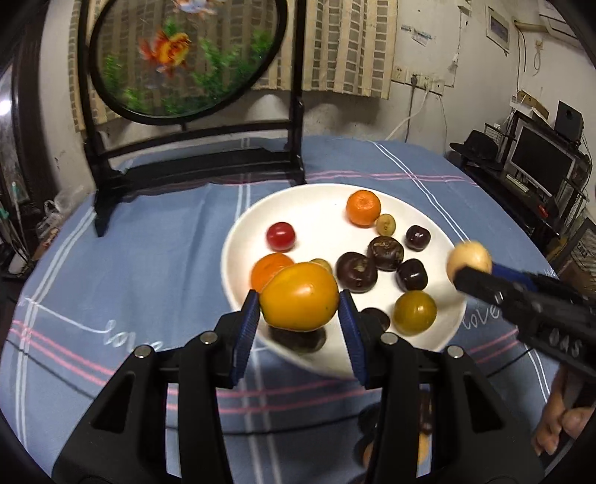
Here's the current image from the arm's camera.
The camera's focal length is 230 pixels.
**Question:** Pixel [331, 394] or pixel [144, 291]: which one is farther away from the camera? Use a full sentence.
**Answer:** Between pixel [331, 394] and pixel [144, 291], the greater distance from the camera belongs to pixel [144, 291].

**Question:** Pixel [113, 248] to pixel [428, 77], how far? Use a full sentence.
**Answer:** In the real scene, pixel [113, 248] and pixel [428, 77] are separated by 134.2 cm, point to point.

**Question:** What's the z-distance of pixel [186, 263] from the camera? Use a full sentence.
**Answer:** Pixel [186, 263] has a depth from the camera of 23.1 cm.

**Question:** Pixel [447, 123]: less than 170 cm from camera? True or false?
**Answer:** True.

